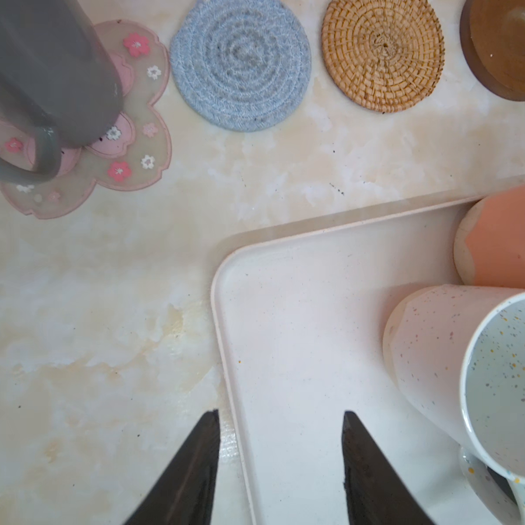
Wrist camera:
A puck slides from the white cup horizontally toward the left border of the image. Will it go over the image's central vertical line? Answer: yes
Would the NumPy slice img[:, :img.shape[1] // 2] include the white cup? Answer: no
